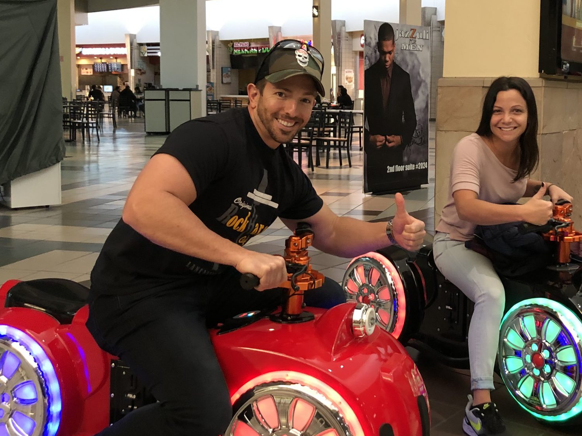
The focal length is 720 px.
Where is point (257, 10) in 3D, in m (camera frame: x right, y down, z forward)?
(-1.54, -9.66, 33.49)

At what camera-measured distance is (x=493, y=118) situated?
2715mm

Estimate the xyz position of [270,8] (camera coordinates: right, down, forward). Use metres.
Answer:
(-0.96, -9.61, 32.89)

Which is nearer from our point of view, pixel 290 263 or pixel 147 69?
pixel 290 263

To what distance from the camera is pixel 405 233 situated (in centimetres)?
209

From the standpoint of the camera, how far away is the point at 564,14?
4.19 meters

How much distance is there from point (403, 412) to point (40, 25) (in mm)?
6858

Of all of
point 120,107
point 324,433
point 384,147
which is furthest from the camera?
point 120,107

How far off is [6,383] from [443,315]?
5.57ft

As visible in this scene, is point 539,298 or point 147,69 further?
point 147,69

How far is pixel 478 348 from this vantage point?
2.60m

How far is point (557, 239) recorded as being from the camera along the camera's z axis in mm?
2613

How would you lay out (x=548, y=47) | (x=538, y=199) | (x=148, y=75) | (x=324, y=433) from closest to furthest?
(x=324, y=433) < (x=538, y=199) < (x=548, y=47) < (x=148, y=75)

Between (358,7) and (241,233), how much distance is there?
2863cm

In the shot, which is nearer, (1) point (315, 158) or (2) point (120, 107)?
(1) point (315, 158)

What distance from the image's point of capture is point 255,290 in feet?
7.34

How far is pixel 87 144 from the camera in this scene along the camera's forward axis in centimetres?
1715

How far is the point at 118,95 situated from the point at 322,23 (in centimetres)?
986

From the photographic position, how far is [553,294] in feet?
8.26

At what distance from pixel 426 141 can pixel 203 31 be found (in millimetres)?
10813

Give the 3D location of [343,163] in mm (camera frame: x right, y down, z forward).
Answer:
(949, -982, 13026)

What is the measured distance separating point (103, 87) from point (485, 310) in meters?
40.3

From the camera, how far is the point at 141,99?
117 ft
